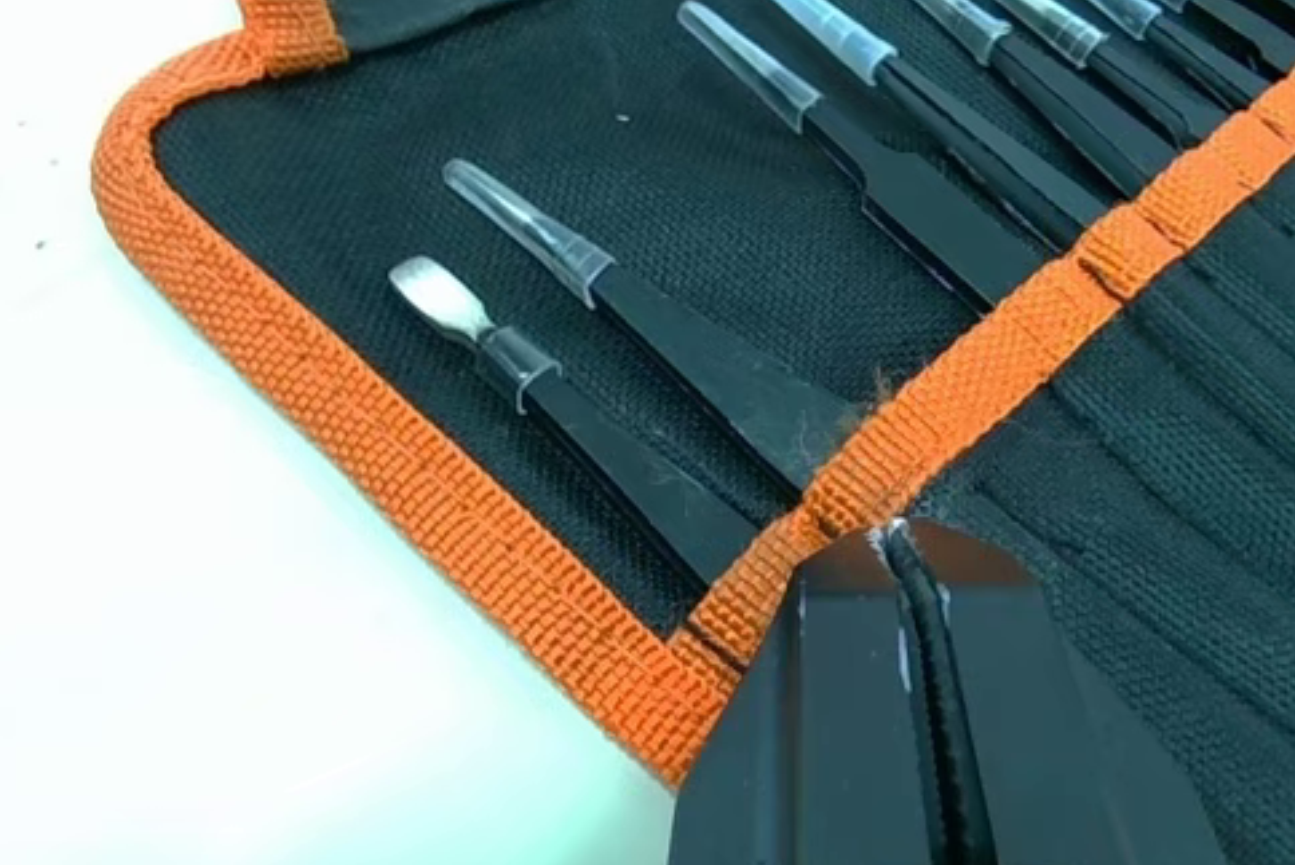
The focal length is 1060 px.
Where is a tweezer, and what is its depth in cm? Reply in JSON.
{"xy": [951, 234], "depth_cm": 13.1}
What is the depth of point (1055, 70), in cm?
14.1
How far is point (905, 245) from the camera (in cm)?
13.2
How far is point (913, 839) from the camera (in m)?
0.060
